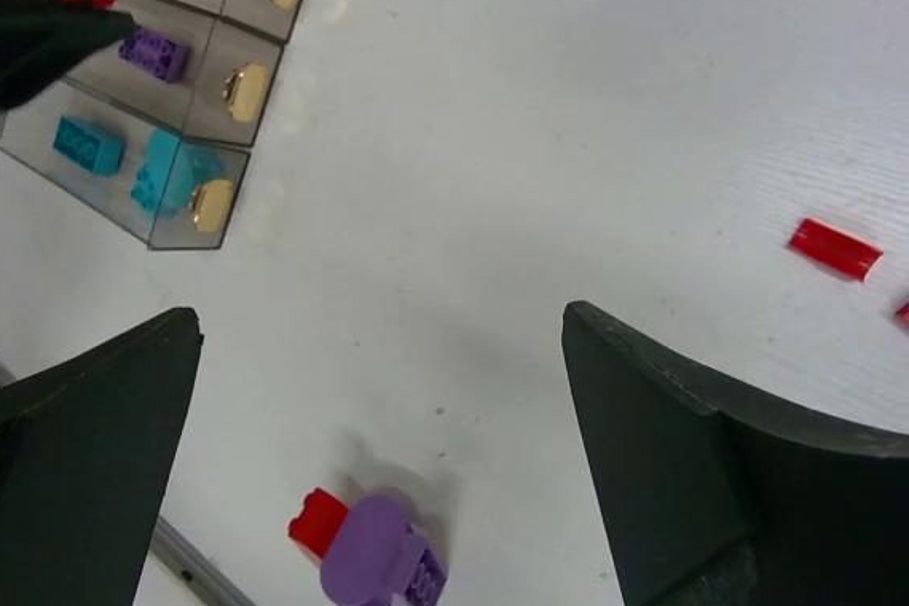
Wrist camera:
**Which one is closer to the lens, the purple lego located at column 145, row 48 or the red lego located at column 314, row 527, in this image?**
The red lego

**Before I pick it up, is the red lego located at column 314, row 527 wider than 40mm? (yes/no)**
No

